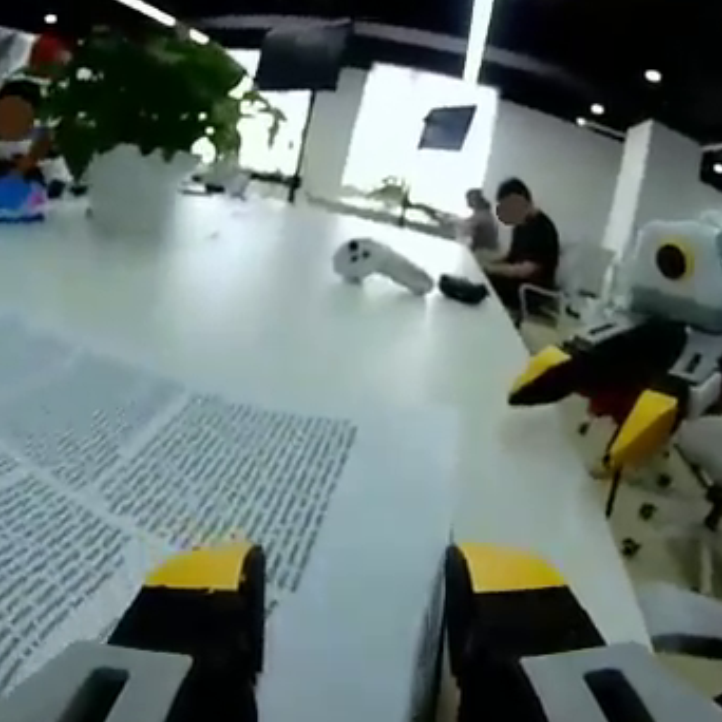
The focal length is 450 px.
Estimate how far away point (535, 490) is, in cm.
20.7
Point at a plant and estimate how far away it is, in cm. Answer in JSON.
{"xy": [155, 93], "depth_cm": 45.7}
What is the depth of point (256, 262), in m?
0.556
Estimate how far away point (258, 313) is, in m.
0.368
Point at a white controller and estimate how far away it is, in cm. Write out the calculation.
Position in the image: (357, 258)
Edges: (334, 256), (427, 273)
Span in pixels = √((427 − 334)² + (273 − 256)²) = 95 px
Real span ≈ 12.2 cm
Distance from the camera = focal length × real span ÷ span in pixels = 450 × 12.2 ÷ 95 = 57.8 cm
